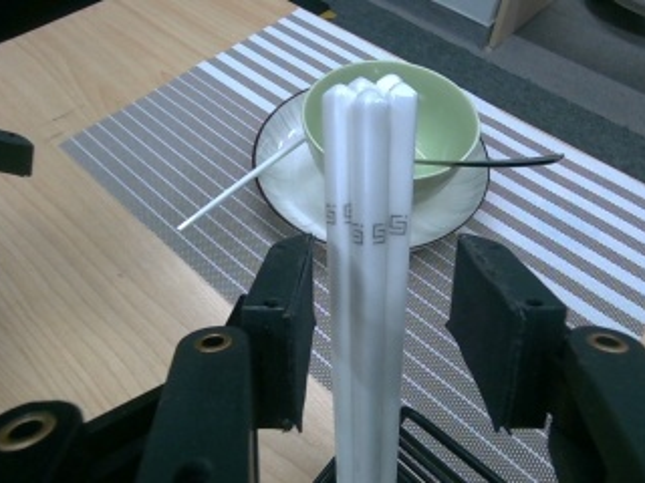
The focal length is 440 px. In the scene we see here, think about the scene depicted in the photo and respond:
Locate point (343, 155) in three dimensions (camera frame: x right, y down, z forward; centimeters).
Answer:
(0.5, -2.0, 10.3)

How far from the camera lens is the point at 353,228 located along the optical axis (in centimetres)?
10.6

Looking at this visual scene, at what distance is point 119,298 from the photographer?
1.002 ft

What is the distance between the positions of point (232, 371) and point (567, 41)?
1797mm

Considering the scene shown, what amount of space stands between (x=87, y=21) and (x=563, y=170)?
0.52 metres

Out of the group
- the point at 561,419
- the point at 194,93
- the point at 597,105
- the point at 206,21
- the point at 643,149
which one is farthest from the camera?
the point at 597,105

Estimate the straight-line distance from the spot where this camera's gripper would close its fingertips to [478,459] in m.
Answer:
0.19

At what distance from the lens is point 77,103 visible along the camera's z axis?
16.51 inches

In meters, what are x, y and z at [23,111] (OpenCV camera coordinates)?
(-0.273, -0.119, 0.415)

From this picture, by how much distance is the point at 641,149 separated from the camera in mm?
1178

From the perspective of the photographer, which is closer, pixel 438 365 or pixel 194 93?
pixel 438 365

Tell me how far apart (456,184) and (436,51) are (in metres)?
1.29

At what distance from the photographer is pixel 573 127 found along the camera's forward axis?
1.23m

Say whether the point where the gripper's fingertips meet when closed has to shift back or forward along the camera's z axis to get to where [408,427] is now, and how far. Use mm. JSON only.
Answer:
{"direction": "forward", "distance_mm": 144}

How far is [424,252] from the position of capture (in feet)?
1.05

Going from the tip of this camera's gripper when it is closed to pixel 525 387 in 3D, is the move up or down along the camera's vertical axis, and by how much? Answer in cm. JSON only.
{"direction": "down", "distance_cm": 1.8}

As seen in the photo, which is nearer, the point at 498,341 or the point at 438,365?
the point at 498,341

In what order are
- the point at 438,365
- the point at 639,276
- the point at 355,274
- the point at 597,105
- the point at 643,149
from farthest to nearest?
the point at 597,105
the point at 643,149
the point at 639,276
the point at 438,365
the point at 355,274

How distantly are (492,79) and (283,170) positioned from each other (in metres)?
1.24

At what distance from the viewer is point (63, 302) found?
0.30m

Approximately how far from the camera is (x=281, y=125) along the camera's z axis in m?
0.36

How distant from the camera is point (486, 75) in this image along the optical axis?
1367mm

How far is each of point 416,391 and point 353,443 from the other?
17.5cm

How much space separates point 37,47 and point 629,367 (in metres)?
0.58

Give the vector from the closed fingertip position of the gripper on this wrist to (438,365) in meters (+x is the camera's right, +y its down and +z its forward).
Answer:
(0.059, 0.072, 0.163)

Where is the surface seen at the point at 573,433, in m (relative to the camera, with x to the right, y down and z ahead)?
(0.039, 0.030, 0.066)

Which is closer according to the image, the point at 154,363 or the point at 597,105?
the point at 154,363
